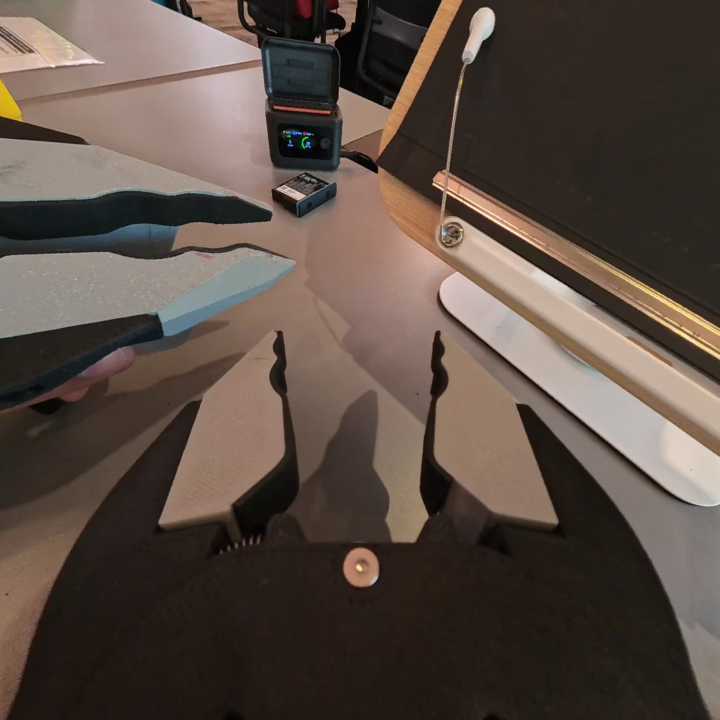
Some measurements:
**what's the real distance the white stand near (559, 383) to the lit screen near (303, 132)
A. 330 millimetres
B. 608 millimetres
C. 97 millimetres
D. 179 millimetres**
A

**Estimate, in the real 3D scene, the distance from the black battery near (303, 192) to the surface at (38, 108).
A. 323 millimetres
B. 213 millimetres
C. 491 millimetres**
A

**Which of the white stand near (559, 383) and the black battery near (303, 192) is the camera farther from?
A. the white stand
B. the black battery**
B

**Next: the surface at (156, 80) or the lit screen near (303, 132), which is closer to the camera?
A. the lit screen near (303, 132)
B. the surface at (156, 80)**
A

